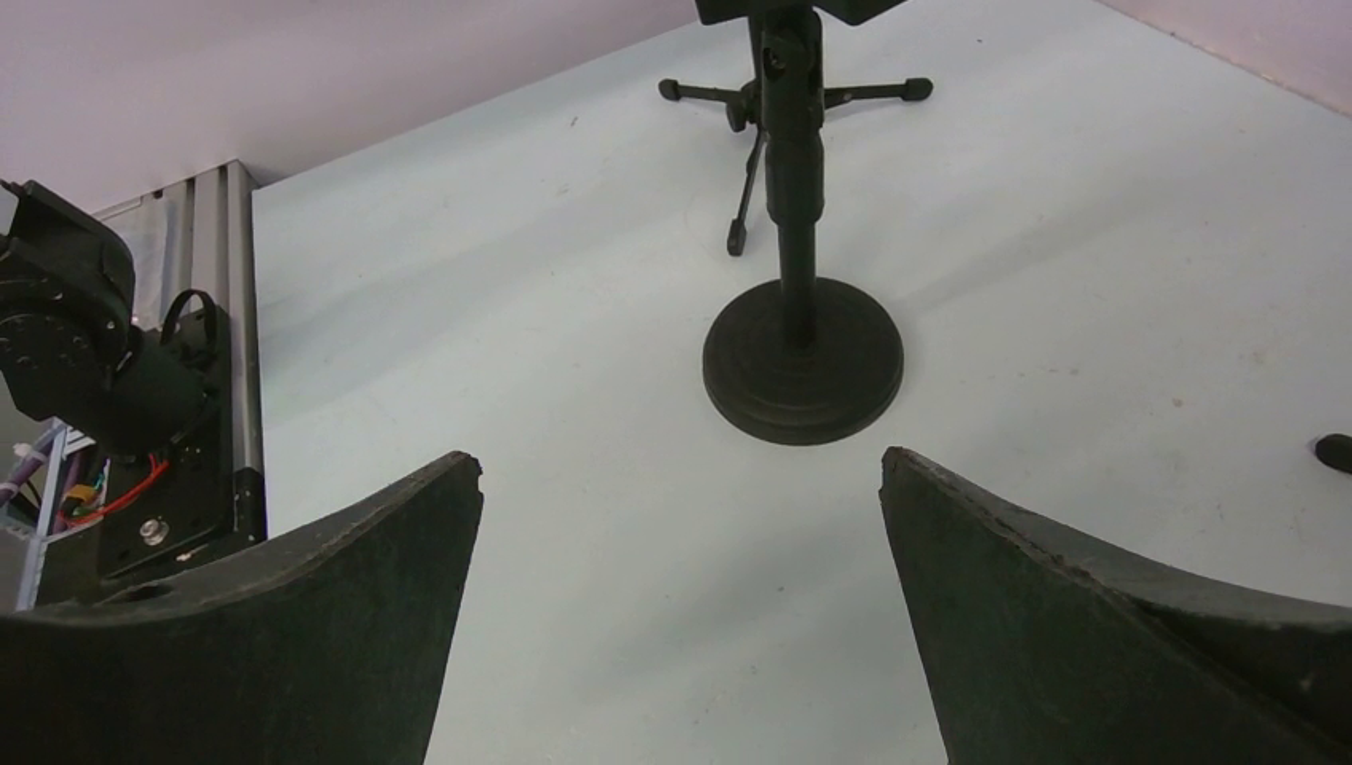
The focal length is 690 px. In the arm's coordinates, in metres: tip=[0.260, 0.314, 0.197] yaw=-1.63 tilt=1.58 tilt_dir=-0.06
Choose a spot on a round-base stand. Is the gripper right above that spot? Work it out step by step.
Round-base stand: at (801, 397)
Where the gripper would land: (748, 698)
Error right in the picture ≈ 0.038 m
Error up in the picture ≈ 0.141 m
Picture right, in the arm's axes = (cos(yaw), sin(yaw)) = (cos(-1.63), sin(-1.63)) = (-0.059, -0.998)
Picture up, in the arm's axes = (-sin(yaw), cos(yaw)) = (0.998, -0.059)
Move = error right * picture right + error up * picture up = 0.038 * (-0.059, -0.998) + 0.141 * (0.998, -0.059) = (0.138, -0.046) m
Target = tip + move = (0.260, 0.314) + (0.138, -0.046) = (0.398, 0.268) m
Length of the move = sqrt(0.138^2 + (-0.046)^2) = 0.145 m
Lined up (within 0.02 m)? 0.145 >= 0.02, so no
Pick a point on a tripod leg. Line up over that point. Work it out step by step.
Tripod leg: at (738, 239)
Where the gripper would land: (748, 698)
Error right in the picture ≈ 0.013 m
Error up in the picture ≈ 0.274 m
Picture right, in the arm's axes = (cos(yaw), sin(yaw)) = (cos(-1.63), sin(-1.63)) = (-0.059, -0.998)
Picture up, in the arm's axes = (-sin(yaw), cos(yaw)) = (0.998, -0.059)
Move = error right * picture right + error up * picture up = 0.013 * (-0.059, -0.998) + 0.274 * (0.998, -0.059) = (0.273, -0.029) m
Target = tip + move = (0.260, 0.314) + (0.273, -0.029) = (0.533, 0.285) m
Length of the move = sqrt(0.273^2 + (-0.029)^2) = 0.275 m
Already lined up (within 0.02 m)? 0.275 >= 0.02, so no
